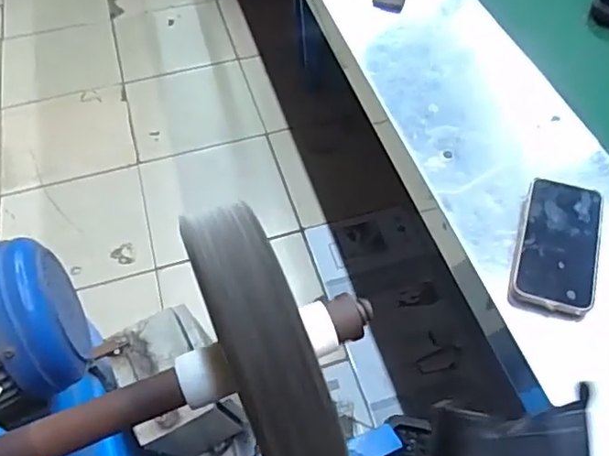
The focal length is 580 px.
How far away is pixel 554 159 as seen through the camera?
0.70 metres

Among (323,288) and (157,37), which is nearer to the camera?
(323,288)

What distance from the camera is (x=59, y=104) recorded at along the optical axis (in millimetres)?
2023

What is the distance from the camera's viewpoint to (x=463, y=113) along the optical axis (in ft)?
2.50

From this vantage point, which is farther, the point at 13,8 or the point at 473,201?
the point at 13,8

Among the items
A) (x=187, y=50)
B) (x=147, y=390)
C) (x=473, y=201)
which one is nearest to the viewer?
(x=147, y=390)

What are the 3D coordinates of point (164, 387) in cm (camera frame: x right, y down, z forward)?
(-11.2, 12.9, 46.9)

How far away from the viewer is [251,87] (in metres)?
2.02

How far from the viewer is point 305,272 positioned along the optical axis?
60.30 inches

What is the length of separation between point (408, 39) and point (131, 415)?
0.66 metres

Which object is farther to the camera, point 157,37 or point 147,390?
point 157,37

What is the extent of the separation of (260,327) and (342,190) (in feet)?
3.97

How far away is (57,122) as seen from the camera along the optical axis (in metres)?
1.97

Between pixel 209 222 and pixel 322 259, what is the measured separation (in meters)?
1.14

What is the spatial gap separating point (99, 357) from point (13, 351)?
0.32m

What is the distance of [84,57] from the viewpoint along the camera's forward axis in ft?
7.19

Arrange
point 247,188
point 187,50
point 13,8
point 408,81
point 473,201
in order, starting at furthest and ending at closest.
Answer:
point 13,8, point 187,50, point 247,188, point 408,81, point 473,201

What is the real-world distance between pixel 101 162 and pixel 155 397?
1.48 metres

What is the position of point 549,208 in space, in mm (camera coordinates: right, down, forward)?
(269, -22, 627)

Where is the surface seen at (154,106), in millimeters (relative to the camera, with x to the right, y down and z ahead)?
(-502, -406, 1988)

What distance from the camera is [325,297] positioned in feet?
4.82

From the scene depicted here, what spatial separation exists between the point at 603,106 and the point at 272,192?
1.02 m

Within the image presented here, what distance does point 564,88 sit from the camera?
86.4cm
